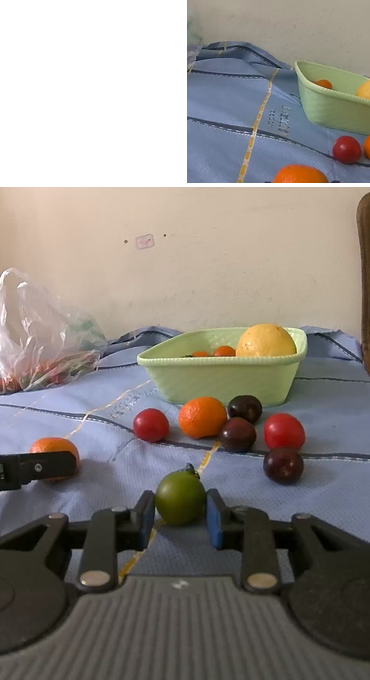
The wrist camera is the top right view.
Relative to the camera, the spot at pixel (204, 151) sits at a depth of 18.6 cm.
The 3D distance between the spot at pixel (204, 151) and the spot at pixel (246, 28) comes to 30.8 cm.
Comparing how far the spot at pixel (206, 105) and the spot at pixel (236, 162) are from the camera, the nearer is the spot at pixel (236, 162).
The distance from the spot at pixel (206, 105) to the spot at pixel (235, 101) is 4.2 cm.
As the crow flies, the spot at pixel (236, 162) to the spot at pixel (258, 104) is 12.4 cm.
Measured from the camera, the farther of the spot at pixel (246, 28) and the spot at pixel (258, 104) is the spot at pixel (246, 28).
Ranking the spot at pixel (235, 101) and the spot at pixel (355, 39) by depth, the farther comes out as the spot at pixel (355, 39).
